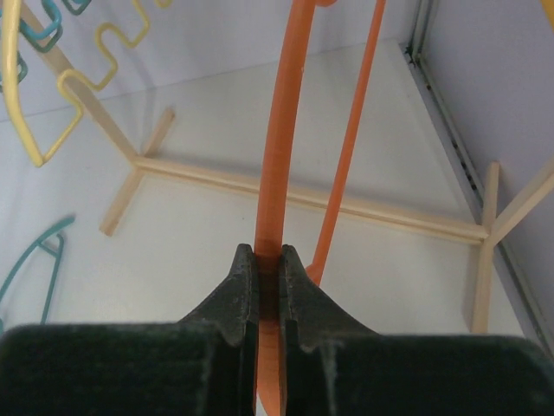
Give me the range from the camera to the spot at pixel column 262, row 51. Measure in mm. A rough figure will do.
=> 760 mm
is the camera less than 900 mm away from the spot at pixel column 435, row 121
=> yep
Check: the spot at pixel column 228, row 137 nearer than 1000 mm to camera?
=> yep
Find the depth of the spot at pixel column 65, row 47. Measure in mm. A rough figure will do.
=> 690 mm
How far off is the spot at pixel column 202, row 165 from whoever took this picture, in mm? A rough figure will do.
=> 687 mm
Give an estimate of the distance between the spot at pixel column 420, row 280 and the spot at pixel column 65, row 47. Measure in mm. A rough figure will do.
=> 742 mm
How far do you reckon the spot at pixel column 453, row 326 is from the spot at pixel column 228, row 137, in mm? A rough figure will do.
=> 486 mm
